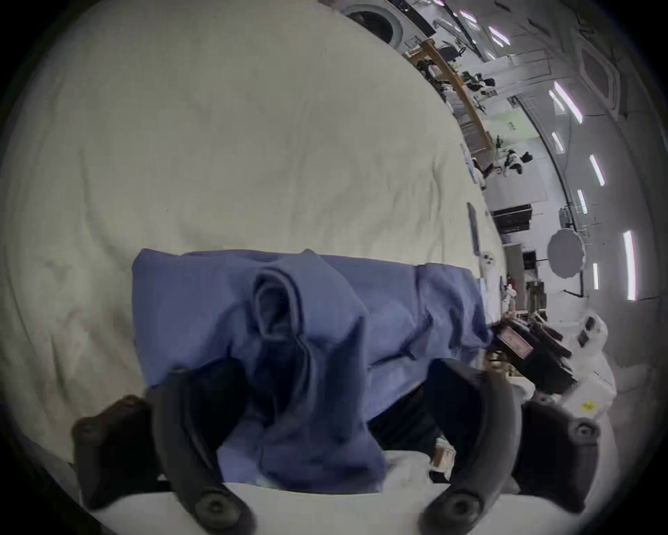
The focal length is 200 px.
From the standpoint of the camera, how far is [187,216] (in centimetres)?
10.1

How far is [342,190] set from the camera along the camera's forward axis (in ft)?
0.623

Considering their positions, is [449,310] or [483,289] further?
[483,289]

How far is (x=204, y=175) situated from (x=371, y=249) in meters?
0.171

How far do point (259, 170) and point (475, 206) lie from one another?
0.770 m

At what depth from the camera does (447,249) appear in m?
0.355

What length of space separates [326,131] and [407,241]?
6.86 inches

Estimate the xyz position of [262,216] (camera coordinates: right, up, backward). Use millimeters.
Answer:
(-53, 38, -136)

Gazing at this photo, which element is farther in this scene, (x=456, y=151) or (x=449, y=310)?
(x=456, y=151)

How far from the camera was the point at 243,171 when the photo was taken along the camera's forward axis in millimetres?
126

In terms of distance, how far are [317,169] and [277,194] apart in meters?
0.051

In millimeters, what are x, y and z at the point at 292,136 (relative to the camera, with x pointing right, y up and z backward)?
(-39, 122, -155)

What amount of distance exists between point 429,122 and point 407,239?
453 mm

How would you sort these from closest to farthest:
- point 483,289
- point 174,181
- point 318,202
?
point 174,181 < point 318,202 < point 483,289

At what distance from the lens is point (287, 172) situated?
151mm

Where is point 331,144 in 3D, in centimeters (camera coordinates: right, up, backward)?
(-0.3, 13.2, -18.5)

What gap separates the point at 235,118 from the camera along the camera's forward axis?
120mm

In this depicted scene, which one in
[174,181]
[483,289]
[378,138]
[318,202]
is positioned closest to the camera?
[174,181]

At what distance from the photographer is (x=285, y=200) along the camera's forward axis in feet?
0.488

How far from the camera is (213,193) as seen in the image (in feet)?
0.370

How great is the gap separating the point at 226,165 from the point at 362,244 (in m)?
0.145

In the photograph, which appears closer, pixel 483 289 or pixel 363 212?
pixel 363 212

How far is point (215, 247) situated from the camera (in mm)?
114
